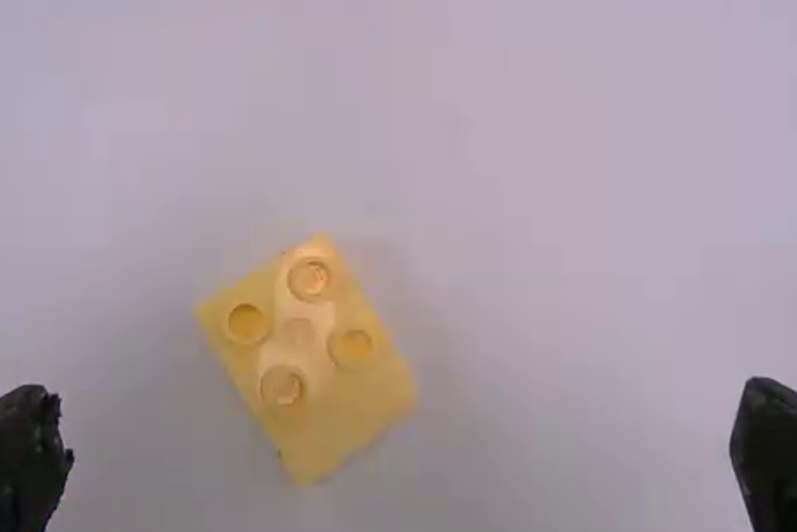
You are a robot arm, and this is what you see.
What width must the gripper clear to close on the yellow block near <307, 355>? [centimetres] 3.1 cm.
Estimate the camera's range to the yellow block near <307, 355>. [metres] 0.142 m.
